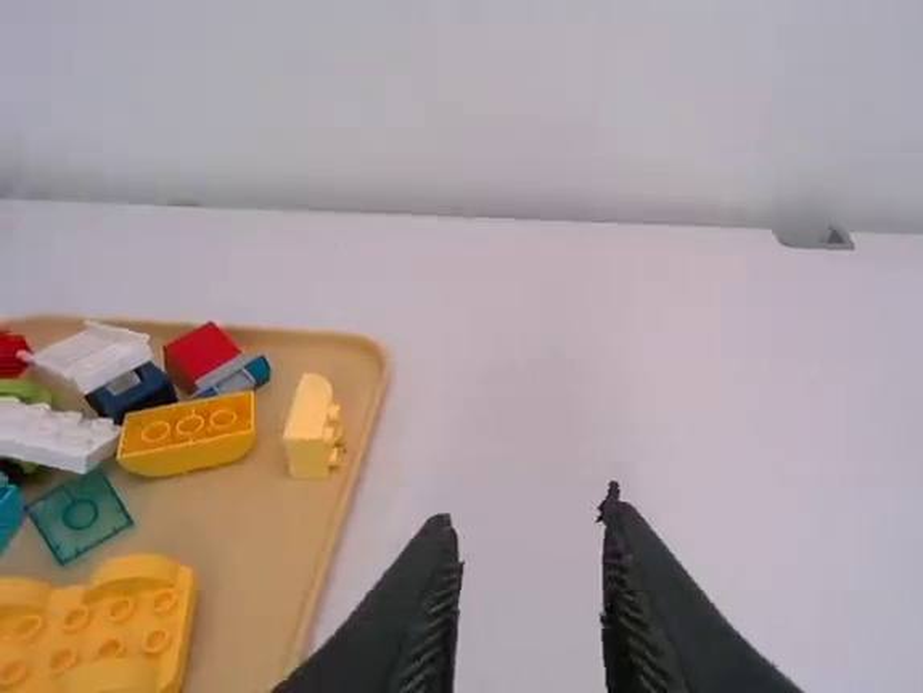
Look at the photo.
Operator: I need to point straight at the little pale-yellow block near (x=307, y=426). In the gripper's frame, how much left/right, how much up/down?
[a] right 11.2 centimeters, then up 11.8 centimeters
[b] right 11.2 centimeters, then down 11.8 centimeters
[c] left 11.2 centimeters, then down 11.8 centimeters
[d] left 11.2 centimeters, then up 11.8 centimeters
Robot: [c]
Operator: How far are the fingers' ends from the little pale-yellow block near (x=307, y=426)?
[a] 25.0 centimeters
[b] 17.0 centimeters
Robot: [a]
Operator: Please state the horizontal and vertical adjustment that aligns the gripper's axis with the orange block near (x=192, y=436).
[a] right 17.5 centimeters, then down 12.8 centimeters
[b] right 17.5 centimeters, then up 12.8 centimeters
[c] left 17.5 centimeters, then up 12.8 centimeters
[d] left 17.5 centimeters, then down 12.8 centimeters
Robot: [d]
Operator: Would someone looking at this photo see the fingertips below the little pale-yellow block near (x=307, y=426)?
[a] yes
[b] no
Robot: [a]
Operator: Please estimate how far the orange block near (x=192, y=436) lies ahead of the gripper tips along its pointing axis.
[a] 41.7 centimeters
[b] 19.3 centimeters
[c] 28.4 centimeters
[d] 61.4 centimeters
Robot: [b]
